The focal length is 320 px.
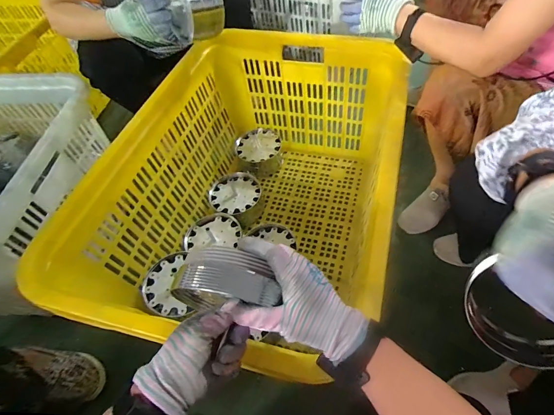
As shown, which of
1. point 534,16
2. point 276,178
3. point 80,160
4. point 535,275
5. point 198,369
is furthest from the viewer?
point 276,178

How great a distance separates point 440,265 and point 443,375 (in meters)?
0.275

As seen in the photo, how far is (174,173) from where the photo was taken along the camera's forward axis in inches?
34.70

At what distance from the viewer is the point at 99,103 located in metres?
1.427

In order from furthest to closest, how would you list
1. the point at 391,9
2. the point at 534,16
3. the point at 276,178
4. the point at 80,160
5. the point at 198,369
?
the point at 276,178
the point at 80,160
the point at 391,9
the point at 534,16
the point at 198,369

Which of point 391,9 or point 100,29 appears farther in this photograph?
point 100,29

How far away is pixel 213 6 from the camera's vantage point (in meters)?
0.735

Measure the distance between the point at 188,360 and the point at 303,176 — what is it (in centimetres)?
81.3

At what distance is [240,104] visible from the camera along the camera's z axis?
108.9 centimetres

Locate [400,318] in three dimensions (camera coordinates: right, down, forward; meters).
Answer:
(0.348, 0.312, 0.862)

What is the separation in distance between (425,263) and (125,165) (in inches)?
32.02

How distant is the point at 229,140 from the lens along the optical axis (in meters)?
1.110

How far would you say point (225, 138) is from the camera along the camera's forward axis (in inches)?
42.88

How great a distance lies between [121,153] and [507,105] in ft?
2.728

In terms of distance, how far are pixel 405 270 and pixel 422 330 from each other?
0.172 m

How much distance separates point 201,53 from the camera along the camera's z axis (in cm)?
89.8

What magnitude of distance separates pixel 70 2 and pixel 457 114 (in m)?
1.017

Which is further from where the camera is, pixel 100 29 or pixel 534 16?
pixel 100 29

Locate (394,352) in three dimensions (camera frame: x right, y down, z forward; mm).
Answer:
(122, 150, 317)

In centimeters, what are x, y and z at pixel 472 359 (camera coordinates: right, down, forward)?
(44.9, 34.8, 68.9)

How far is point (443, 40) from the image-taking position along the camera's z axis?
24.80 inches

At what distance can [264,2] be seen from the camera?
3.992 feet

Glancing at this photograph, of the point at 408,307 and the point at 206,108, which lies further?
the point at 206,108
